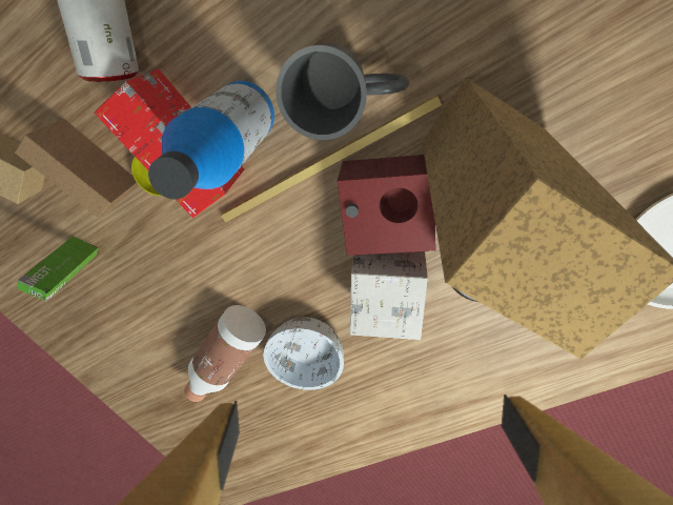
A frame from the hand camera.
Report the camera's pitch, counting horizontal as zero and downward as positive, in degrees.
about 59°
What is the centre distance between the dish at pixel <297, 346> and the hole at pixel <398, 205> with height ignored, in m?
about 0.24 m
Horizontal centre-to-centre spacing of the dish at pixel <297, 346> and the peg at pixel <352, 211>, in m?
about 0.22 m
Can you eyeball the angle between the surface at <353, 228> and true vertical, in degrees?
about 90°
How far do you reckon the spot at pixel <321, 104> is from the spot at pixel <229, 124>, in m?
about 0.12 m
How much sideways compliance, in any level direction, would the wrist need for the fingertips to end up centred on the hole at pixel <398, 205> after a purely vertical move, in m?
about 0.09 m
